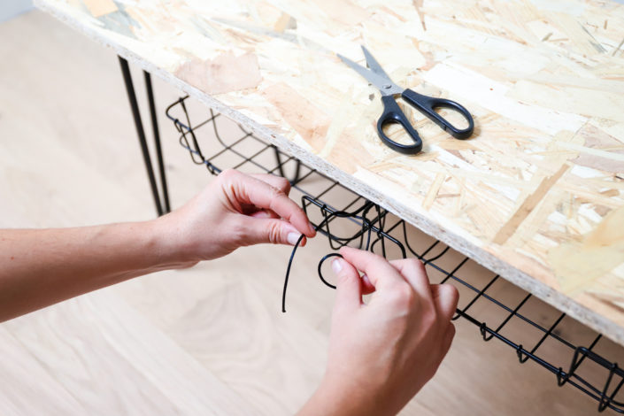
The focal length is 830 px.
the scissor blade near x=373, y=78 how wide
roughly 1.2 cm
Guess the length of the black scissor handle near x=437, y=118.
roughly 8.3 cm
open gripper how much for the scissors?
roughly 6.1 cm
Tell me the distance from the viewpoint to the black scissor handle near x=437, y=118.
roughly 84.6 cm
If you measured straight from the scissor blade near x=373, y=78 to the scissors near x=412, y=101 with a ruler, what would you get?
roughly 5.6 cm
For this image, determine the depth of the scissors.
roughly 86.6 cm
